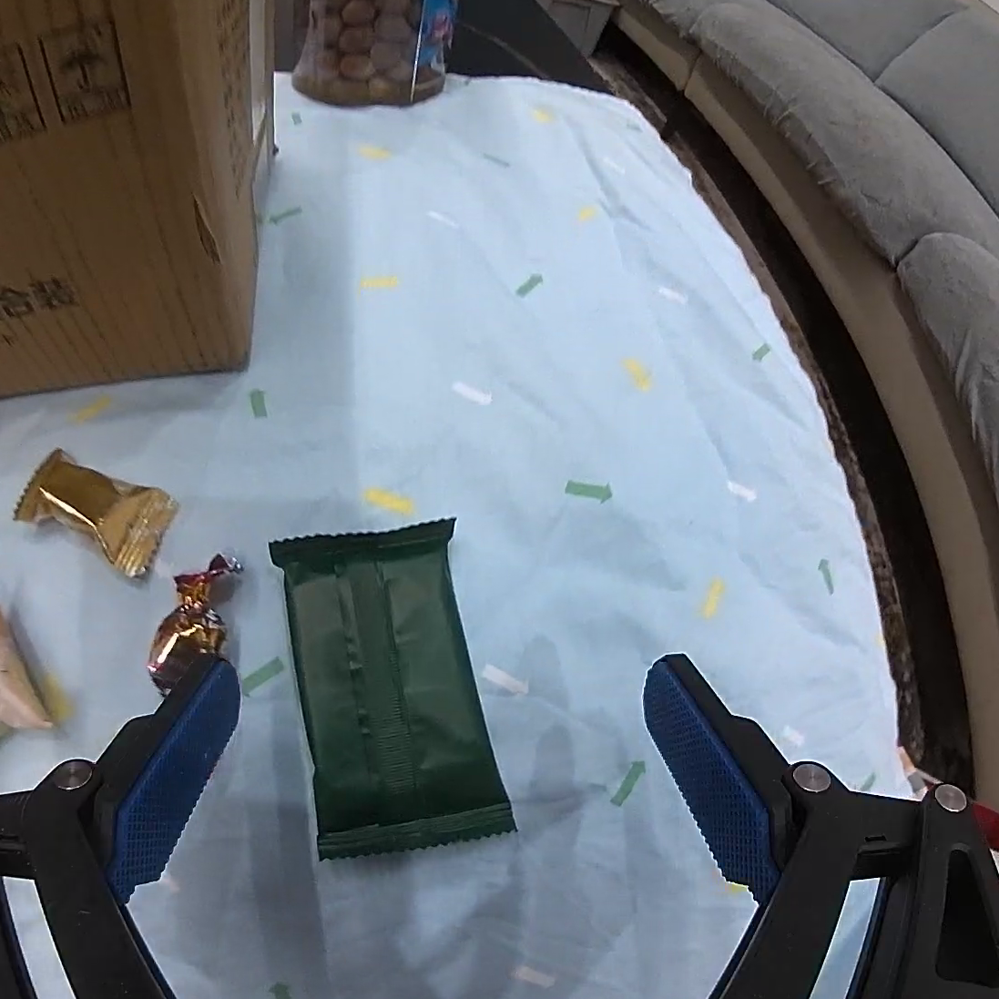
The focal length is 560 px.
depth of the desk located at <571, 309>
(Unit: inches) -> 8.5
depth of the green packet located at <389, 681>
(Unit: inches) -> 5.7
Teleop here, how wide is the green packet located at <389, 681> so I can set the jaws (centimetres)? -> 4.7
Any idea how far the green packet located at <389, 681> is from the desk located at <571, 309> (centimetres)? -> 16.0
